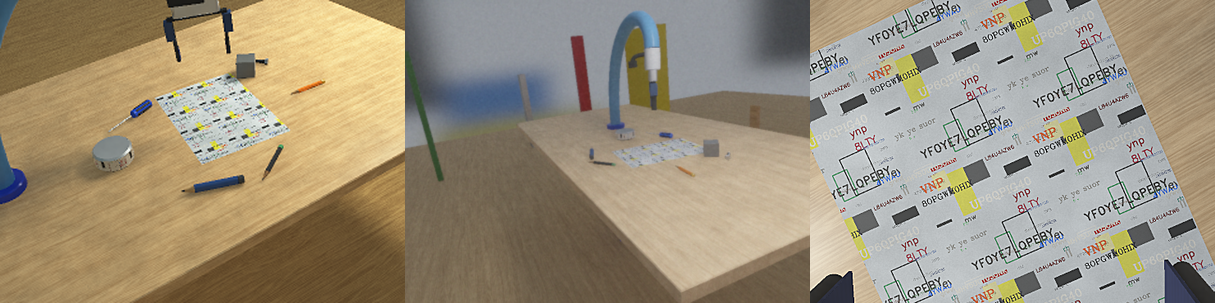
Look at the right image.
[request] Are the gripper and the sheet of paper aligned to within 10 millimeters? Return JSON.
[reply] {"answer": false}
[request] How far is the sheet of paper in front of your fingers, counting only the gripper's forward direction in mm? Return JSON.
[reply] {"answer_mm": 156}
